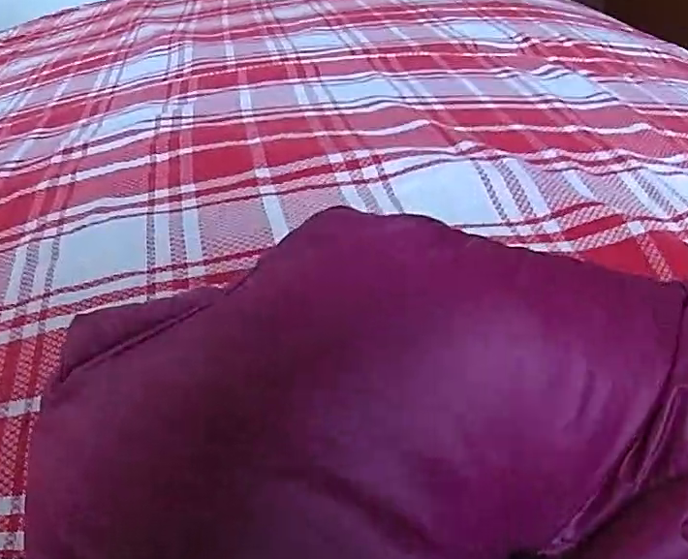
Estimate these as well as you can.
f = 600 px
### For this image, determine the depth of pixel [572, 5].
~70.6 centimetres.

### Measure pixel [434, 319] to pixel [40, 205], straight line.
~26.7 centimetres.

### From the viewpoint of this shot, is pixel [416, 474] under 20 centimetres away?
Yes.

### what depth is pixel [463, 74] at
~43.8 centimetres.

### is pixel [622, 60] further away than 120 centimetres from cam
No.

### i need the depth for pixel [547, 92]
~40.9 centimetres.

